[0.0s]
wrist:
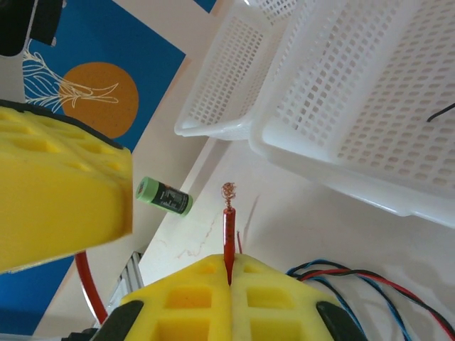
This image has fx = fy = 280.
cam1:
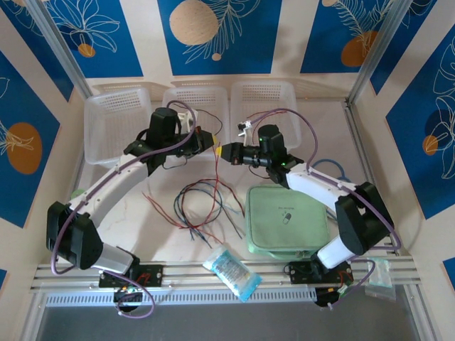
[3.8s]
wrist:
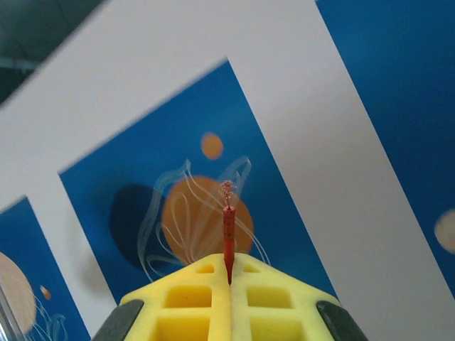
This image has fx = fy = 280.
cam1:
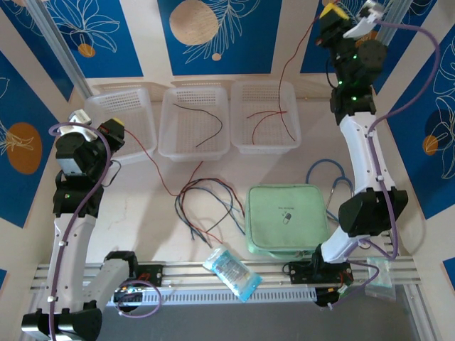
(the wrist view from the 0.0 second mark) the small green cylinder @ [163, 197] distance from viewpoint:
55 cm
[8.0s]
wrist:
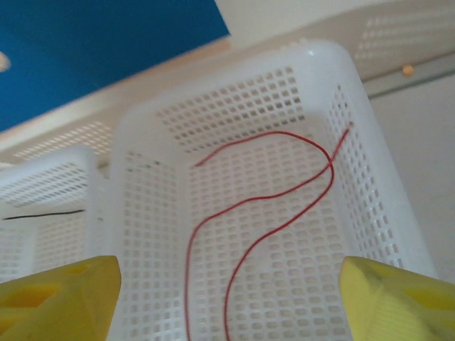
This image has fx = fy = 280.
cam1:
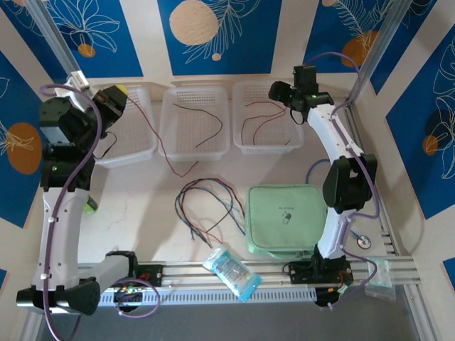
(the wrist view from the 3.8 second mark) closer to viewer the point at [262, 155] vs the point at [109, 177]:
the point at [262, 155]
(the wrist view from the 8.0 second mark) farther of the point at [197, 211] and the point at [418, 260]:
the point at [197, 211]
